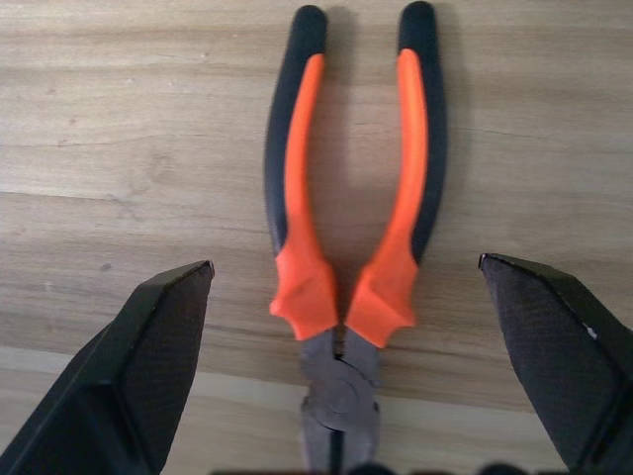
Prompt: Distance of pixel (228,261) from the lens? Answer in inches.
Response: 5.2

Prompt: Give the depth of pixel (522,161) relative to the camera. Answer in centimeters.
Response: 12.3

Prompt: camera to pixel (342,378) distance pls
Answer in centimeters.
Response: 11.1

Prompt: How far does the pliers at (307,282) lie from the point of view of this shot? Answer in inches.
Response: 4.4

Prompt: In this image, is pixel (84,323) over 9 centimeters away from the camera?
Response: Yes.

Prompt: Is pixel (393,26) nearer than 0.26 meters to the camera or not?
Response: Yes.

